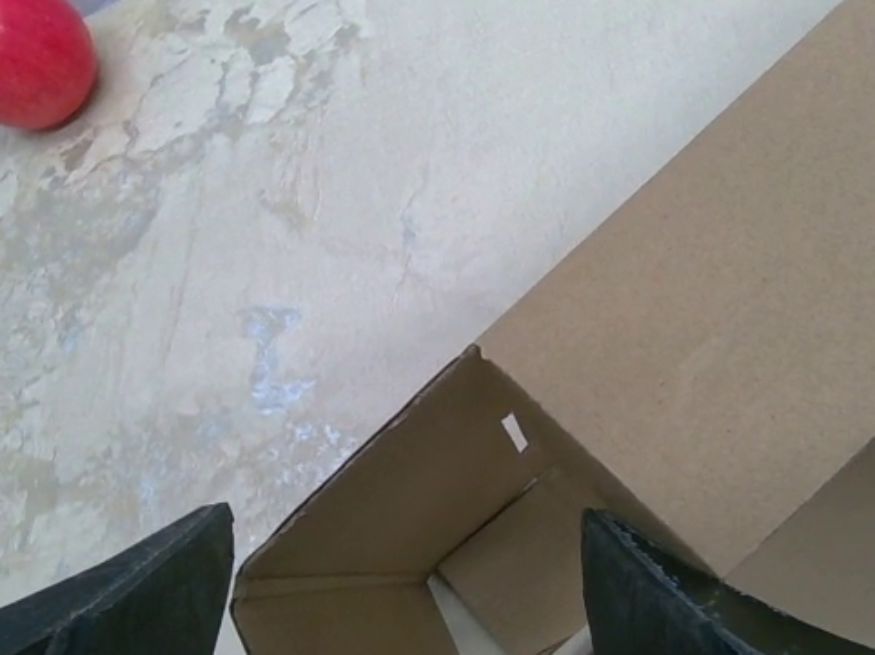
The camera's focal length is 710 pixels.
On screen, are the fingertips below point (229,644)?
no

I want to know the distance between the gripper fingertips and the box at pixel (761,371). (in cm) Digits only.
7.5

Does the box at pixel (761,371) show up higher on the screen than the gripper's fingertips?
yes

